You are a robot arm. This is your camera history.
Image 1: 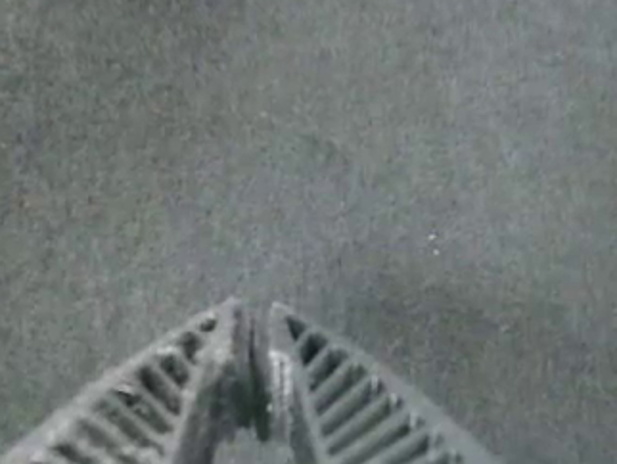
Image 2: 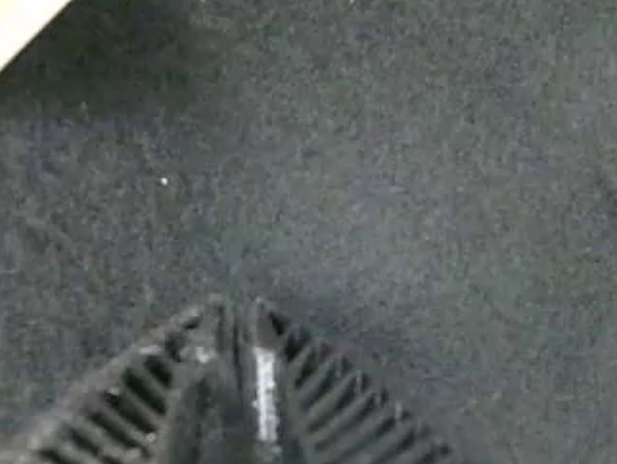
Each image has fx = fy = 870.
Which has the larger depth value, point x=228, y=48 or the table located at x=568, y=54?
The table located at x=568, y=54.

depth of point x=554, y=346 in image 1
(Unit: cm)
~16.6 centimetres.

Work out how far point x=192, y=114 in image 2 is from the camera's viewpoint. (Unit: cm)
~14.5 centimetres.

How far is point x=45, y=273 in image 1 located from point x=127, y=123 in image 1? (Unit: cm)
~3.3 centimetres.

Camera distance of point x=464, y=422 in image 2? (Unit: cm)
~15.8 centimetres.

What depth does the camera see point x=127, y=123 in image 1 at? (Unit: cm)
~17.1 centimetres.

